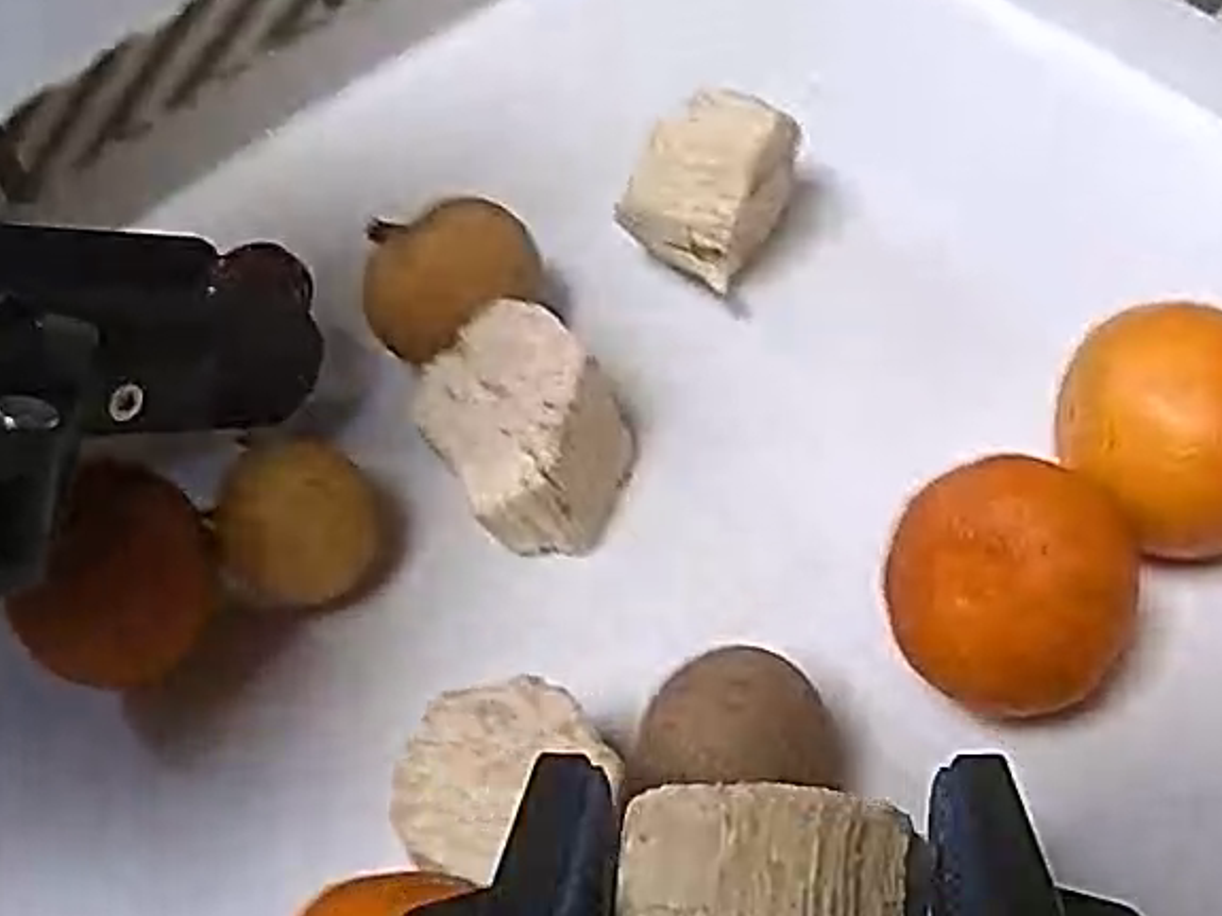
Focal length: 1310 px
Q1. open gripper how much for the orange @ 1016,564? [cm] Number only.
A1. 3.0

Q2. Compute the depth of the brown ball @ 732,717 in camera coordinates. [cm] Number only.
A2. 14.3

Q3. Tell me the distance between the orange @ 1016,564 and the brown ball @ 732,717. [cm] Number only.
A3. 3.6

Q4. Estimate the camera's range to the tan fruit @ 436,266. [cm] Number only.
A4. 18.4

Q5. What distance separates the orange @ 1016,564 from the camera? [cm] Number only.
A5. 14.5

